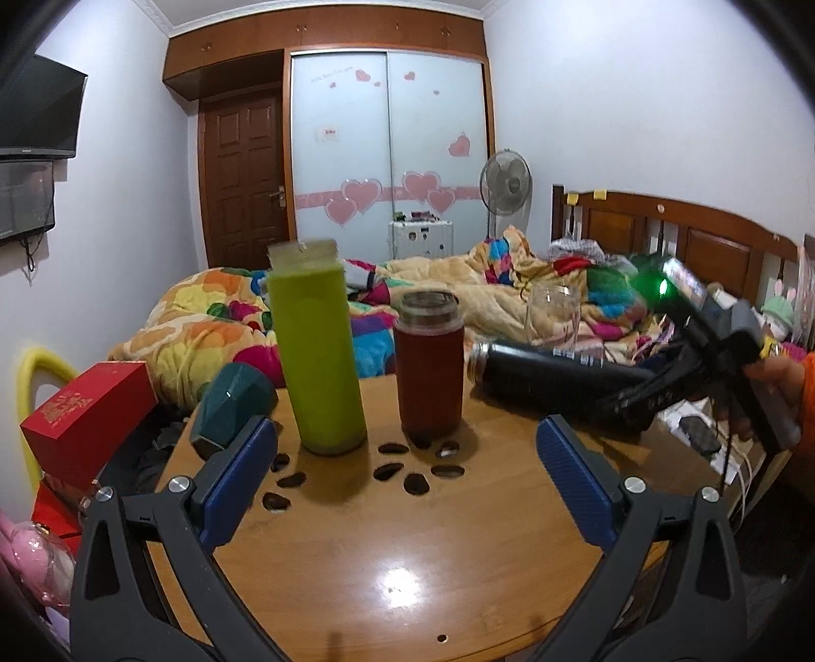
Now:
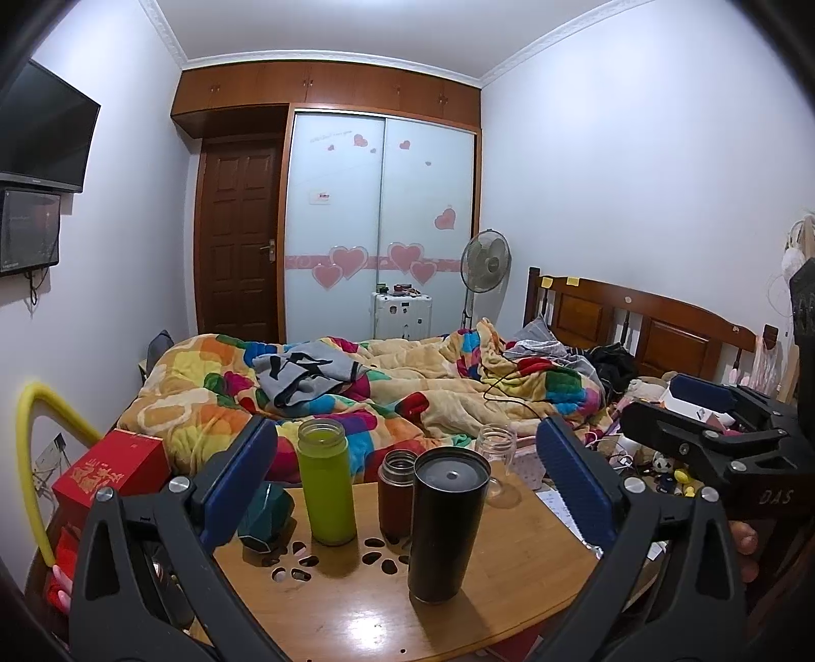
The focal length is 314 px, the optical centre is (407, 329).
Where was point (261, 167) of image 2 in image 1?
[263, 117]
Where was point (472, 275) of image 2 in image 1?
[493, 197]
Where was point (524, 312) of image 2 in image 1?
[551, 231]
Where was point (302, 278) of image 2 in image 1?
[315, 216]
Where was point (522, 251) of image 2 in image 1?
[543, 172]
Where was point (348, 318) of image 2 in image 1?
[366, 252]
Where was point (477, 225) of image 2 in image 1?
[493, 151]
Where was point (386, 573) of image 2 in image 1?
[411, 494]
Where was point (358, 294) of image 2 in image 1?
[375, 228]
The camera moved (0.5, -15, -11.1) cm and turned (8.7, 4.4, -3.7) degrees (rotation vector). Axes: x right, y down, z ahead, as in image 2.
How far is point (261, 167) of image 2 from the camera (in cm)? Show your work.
In image 1: (263, 117)
Lens distortion: too large to triangulate
Estimated depth: about 233.8 cm
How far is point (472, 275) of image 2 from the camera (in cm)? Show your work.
In image 1: (493, 197)
Lens distortion: too large to triangulate
Estimated depth: about 197.1 cm
